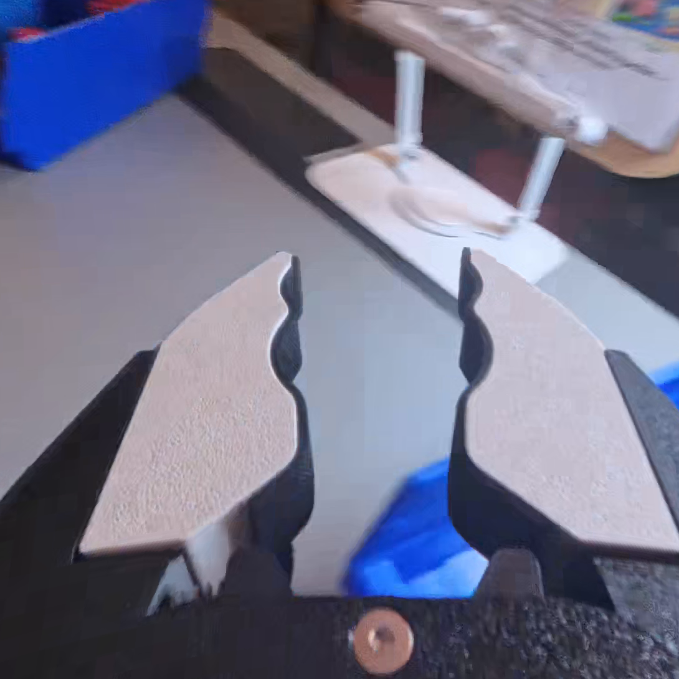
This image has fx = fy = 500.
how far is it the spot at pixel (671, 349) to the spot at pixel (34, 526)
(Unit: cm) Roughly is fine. 48 cm
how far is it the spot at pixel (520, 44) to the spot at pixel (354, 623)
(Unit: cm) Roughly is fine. 37 cm
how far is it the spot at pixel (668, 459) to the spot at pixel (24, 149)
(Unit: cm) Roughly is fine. 44 cm
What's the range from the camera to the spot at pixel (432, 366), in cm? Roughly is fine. 35 cm
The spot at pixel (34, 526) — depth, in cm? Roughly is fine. 7 cm
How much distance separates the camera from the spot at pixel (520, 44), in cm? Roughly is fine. 31 cm
